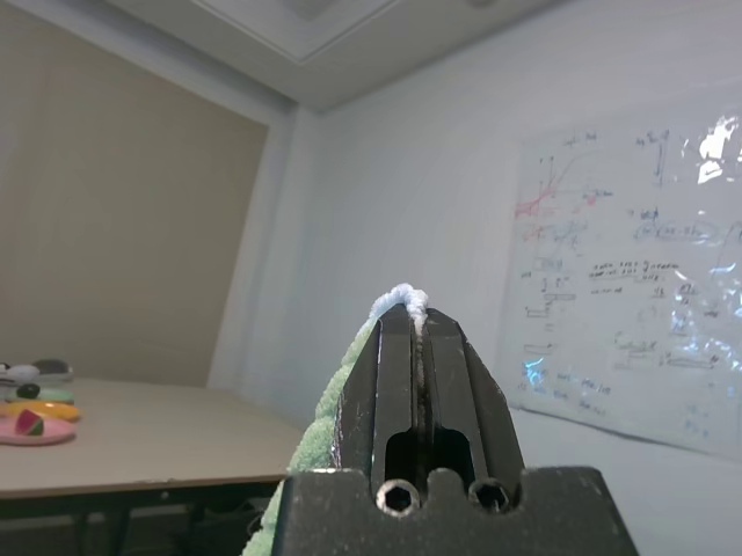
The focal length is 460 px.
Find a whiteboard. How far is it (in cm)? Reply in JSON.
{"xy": [622, 327], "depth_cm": 122.5}
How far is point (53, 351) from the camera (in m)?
1.853
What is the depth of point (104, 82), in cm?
198.3
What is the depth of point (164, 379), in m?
2.133
